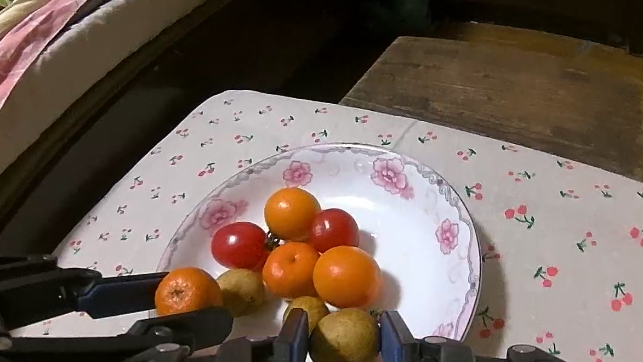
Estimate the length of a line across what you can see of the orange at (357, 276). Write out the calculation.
Physical size ≈ 3.5 cm
Endpoints: (313, 276), (381, 276)
Size in pixels = 381 − 313 = 68 px
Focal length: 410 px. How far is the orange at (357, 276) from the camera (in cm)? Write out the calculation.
Depth = focal length × physical size / size in pixels = 410 × 3.5 / 68 = 21.1 cm
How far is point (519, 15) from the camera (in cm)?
81.3
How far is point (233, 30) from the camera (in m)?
0.479
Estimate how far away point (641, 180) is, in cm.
24.0
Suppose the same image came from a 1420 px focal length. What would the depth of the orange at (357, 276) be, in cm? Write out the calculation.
Depth = focal length × physical size / size in pixels = 1420 × 3.5 / 68 = 73.1 cm
